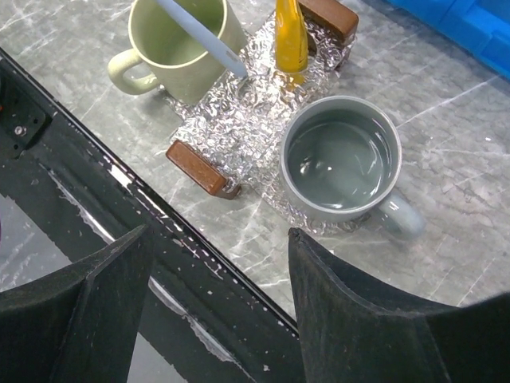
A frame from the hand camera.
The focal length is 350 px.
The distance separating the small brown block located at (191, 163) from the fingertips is 15.4 cm.
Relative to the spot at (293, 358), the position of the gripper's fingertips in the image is higher.
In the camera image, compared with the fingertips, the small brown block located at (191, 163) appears higher.
